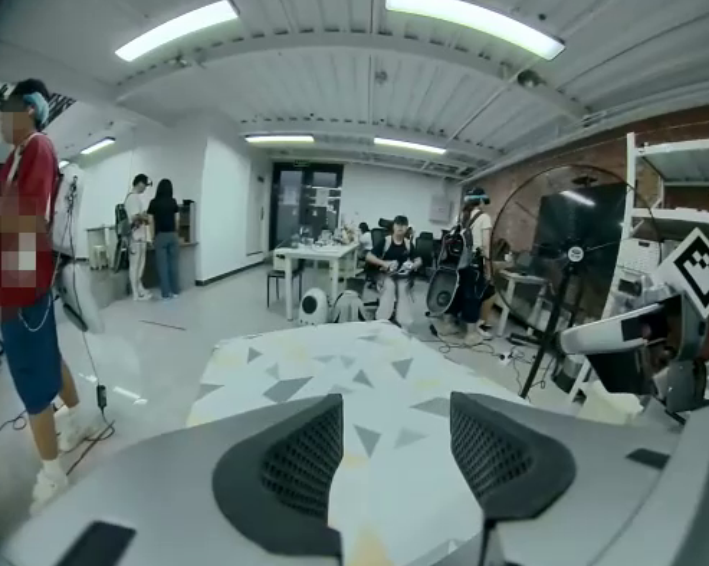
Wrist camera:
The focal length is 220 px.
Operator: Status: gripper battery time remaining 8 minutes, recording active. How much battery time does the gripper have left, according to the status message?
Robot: The gripper has 8 minutes of battery time left.
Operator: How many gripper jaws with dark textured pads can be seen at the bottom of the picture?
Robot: There are two gripper jaws with dark textured pads.
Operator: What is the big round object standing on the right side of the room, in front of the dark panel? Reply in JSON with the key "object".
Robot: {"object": "fan"}
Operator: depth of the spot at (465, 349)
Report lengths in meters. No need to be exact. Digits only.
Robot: 1.8
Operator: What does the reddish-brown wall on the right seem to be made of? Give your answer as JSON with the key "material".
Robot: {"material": "brick"}
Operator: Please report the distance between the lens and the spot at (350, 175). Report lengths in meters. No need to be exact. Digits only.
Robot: 4.6
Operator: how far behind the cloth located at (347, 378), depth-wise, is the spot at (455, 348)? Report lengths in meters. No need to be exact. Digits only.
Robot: 1.3
